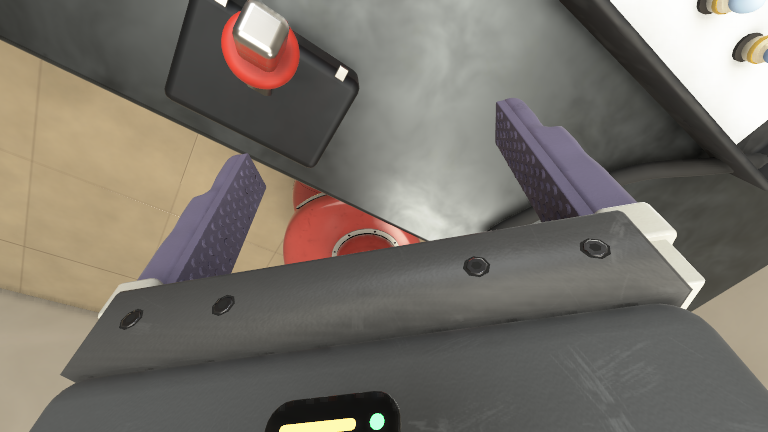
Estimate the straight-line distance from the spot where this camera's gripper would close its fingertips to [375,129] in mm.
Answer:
193

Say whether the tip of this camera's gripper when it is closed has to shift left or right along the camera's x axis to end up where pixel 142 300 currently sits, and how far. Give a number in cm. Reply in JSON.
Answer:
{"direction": "left", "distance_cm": 4.7}

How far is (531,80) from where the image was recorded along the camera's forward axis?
320 mm

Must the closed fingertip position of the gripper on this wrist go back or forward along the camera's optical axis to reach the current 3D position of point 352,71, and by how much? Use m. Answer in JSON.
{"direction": "forward", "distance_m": 0.135}

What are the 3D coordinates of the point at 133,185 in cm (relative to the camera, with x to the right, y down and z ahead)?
(-85.0, -10.3, 111.1)

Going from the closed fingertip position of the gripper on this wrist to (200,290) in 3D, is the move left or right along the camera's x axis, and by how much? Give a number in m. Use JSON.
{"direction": "left", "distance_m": 0.034}

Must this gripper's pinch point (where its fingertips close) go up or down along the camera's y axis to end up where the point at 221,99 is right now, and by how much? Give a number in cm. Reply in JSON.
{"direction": "up", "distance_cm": 6.0}

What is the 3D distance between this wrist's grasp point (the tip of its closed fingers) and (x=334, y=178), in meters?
0.218

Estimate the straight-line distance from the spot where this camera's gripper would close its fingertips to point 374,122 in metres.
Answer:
0.191

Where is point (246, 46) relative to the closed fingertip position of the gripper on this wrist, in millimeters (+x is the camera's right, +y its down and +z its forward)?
(-48, -35, -22)

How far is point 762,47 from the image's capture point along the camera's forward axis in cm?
29.1

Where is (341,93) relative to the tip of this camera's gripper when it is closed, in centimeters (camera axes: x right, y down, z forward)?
(-2.8, -6.7, 11.3)

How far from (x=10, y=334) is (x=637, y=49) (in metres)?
1.953

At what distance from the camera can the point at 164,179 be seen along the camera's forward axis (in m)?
1.109

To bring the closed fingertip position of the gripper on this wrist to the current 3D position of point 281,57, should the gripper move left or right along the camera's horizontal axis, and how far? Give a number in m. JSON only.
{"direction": "left", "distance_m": 0.042}

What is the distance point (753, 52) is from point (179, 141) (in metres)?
1.237

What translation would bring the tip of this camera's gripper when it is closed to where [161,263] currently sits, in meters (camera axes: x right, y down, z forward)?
(-0.062, 0.046, -0.049)

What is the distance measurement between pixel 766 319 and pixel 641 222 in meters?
1.945

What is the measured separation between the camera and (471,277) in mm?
59

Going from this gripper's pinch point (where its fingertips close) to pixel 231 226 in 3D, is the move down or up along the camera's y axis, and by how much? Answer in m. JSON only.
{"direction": "down", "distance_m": 0.035}
